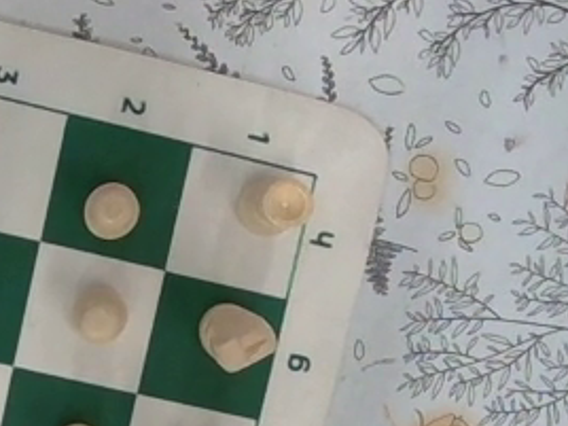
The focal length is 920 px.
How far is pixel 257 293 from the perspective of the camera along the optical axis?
0.270 m

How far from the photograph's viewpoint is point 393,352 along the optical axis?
280mm

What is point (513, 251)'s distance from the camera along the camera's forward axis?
289 millimetres

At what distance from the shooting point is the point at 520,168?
29.1 cm

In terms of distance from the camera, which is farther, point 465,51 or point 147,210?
point 465,51

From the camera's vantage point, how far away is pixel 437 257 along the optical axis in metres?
0.284

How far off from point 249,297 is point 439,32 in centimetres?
9.6

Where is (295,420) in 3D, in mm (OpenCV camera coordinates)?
(3, 62, 271)

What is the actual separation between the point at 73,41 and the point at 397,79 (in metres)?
0.095

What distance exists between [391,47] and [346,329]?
8.3 cm

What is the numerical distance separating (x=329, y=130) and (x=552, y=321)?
0.296ft

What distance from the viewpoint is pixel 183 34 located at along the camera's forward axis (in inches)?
10.63

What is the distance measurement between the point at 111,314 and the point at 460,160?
0.380ft

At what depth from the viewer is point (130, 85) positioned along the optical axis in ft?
0.868

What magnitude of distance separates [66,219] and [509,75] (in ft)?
0.452

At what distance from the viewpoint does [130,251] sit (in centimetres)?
26.3

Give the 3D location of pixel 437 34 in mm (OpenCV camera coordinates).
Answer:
(43, -51, 286)

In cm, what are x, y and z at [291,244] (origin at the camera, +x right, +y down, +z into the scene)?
(0.1, 1.0, 27.3)

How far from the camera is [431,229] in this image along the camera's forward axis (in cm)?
28.4
